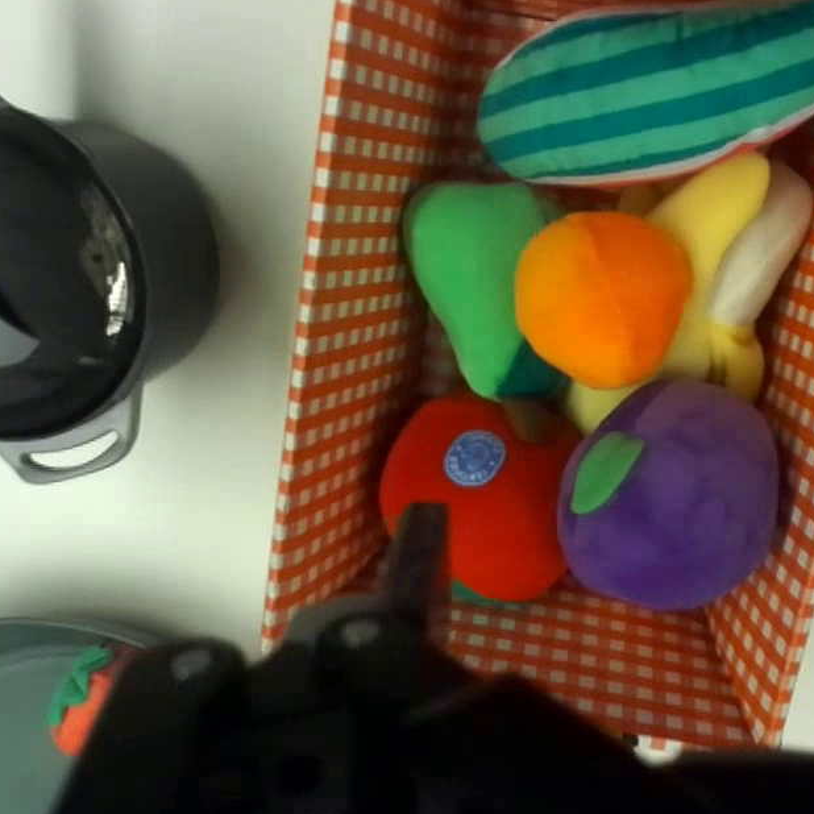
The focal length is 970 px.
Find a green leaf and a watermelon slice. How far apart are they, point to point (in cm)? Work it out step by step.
Green leaf: pixel (606, 473), depth ~ 29.3 cm
Watermelon slice: pixel (673, 86), depth ~ 26.2 cm
Difference in the image plane ~ 10.8 cm
Depth difference = 29.3 - 26.2 = 3.1 cm
Distance = sqrt(difference in the image plane**2 + depth difference**2) = sqrt(10.8**2 + 3.1**2) = 11.2 cm
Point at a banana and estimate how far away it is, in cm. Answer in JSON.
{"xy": [713, 237], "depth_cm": 31.2}
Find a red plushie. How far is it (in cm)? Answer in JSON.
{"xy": [489, 515], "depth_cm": 33.6}
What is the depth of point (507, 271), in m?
0.32
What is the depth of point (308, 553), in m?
0.34
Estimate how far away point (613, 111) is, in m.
0.27
